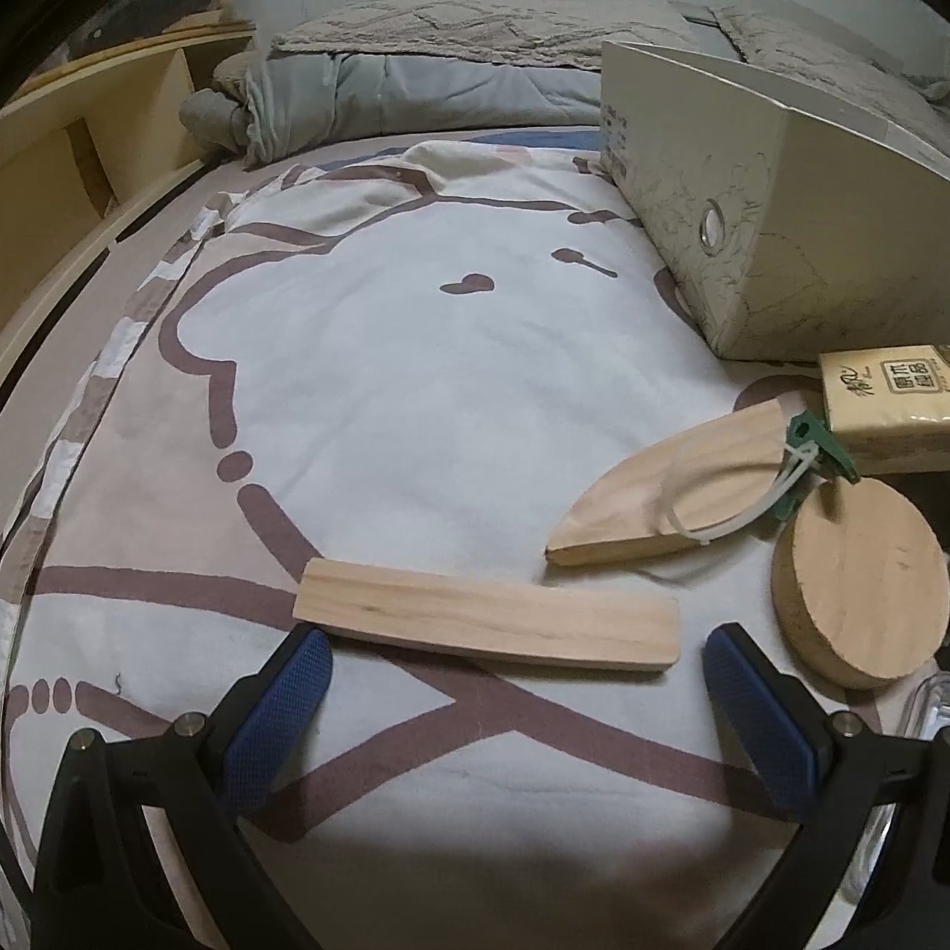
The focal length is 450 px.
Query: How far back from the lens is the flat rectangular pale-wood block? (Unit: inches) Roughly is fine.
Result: Approximately 4 inches
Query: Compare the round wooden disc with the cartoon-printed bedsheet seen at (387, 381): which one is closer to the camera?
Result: The round wooden disc
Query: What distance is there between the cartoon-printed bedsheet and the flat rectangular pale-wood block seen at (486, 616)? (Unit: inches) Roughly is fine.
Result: Approximately 4 inches
